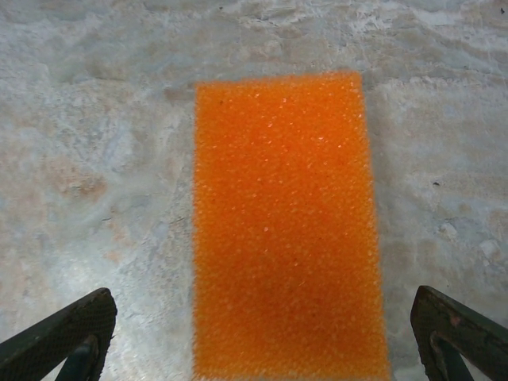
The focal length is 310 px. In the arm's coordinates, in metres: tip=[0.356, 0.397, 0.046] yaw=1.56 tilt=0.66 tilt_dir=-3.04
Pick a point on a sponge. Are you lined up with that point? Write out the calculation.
Sponge: pixel (286, 222)
Spot straight below the gripper: (267, 297)
Error right in the image ≈ 0.007 m
Error up in the image ≈ 0.026 m
Image right, in the arm's axes = (cos(yaw), sin(yaw)) = (cos(1.56), sin(1.56)) = (0.011, 1.000)
Image up, in the arm's axes = (-sin(yaw), cos(yaw)) = (-1.000, 0.011)
Move = error right · image right + error up · image up = 0.007 · (0.011, 1.000) + 0.026 · (-1.000, 0.011) = (-0.026, 0.007) m
Goal = tip + move = (0.356, 0.397) + (-0.026, 0.007) = (0.330, 0.404) m
Length of the move = √((-0.026)² + 0.007²) = 0.027 m
Lined up (within 0.02 m)? 0.027 ≥ 0.02, so no
